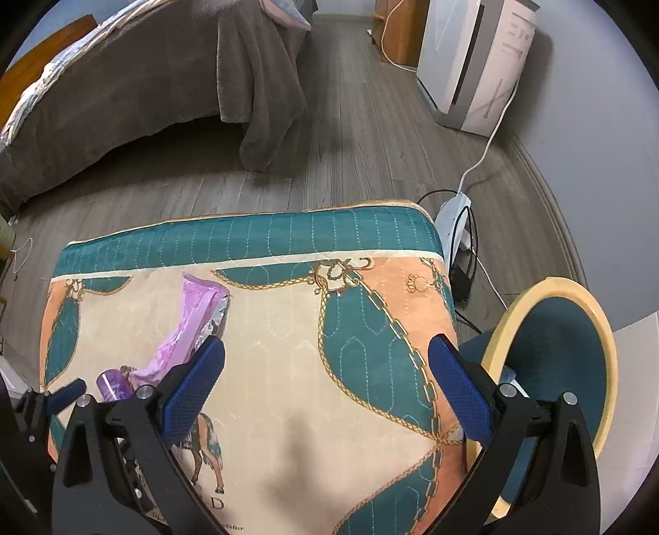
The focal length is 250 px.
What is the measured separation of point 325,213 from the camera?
0.761 ft

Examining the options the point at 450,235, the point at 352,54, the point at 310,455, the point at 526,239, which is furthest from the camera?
the point at 352,54

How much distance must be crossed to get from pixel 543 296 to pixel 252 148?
63.2 cm

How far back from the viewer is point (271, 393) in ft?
0.577

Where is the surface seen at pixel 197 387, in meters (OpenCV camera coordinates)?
(-0.050, 0.045, 0.081)

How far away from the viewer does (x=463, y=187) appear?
0.581 m

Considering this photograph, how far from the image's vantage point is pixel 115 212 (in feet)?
1.797

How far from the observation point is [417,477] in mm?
137

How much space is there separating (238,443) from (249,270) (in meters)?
0.147

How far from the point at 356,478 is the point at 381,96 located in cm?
104.5

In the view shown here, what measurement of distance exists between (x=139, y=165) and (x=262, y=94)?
20.59 inches

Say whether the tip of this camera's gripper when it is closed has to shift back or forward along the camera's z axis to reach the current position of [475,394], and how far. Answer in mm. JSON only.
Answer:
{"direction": "back", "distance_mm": 64}

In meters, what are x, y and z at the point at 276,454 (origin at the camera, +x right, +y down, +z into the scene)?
(-0.039, 0.142, 0.155)

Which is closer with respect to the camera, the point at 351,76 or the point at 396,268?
the point at 396,268

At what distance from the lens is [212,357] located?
97mm

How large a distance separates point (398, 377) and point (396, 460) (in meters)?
0.068

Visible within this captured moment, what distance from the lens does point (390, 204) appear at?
24.5cm

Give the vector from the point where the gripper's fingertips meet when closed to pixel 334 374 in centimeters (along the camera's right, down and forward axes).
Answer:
(0.5, 4.2, 5.0)

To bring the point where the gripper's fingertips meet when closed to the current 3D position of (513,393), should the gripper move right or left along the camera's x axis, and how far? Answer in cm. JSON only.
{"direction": "right", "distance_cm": 6.0}

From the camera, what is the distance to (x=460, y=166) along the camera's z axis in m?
0.619

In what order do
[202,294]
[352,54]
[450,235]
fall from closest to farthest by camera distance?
[202,294] < [450,235] < [352,54]

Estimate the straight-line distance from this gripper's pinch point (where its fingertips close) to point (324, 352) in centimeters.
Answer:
6.4

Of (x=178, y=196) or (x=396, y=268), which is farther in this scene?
(x=178, y=196)

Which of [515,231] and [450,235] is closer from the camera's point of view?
[450,235]

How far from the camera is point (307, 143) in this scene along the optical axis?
24.99 inches

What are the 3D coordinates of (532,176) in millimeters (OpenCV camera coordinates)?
(656, -295, 564)

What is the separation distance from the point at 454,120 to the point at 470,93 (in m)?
0.127
